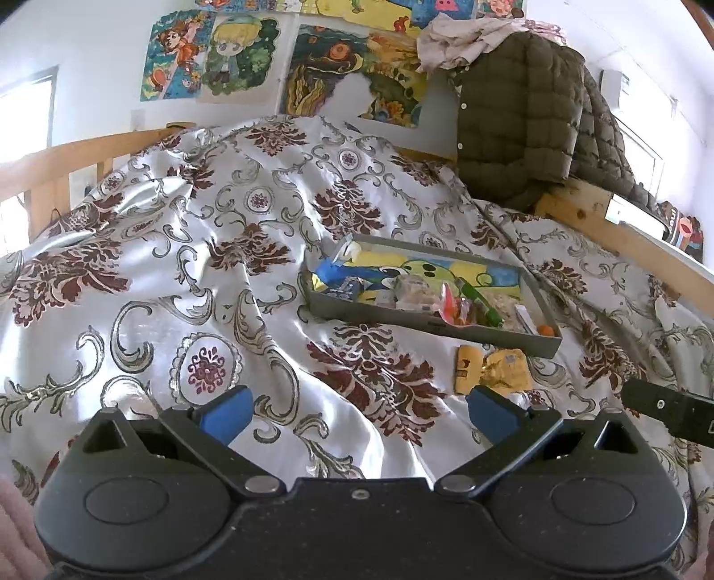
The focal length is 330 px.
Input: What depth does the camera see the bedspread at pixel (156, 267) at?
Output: roughly 33.9 cm
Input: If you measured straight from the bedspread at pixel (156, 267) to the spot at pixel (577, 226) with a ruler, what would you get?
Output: roughly 85.6 cm
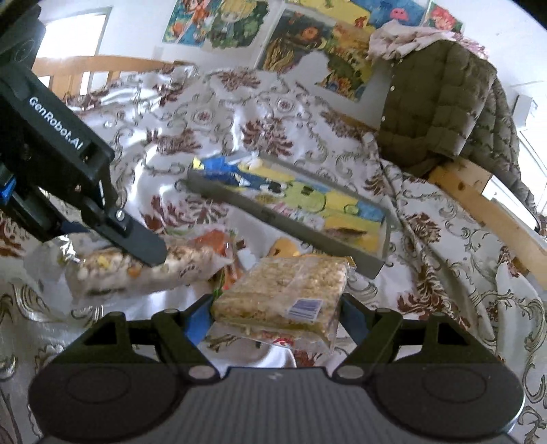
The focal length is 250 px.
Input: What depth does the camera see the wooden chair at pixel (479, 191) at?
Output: roughly 52.2 cm
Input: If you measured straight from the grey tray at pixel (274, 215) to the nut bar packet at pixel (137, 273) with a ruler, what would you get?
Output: roughly 25.6 cm
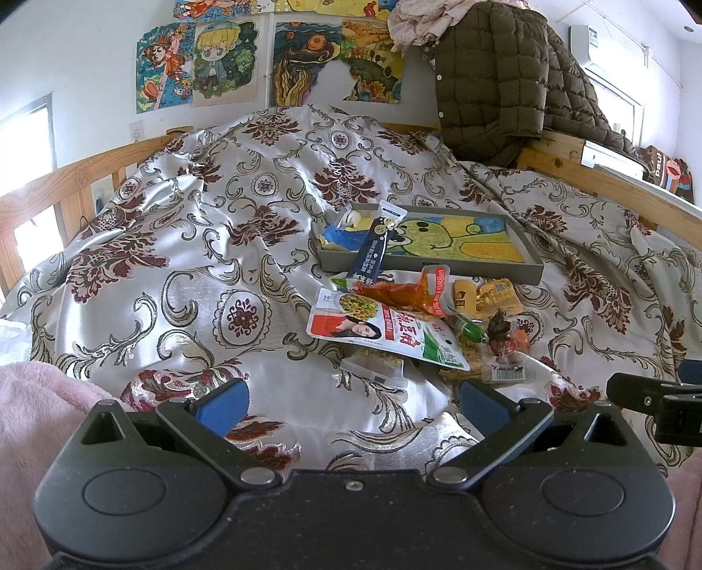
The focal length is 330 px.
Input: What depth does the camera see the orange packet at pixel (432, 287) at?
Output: roughly 35.0 cm
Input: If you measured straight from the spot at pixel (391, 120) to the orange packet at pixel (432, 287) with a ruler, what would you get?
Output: roughly 111.1 cm
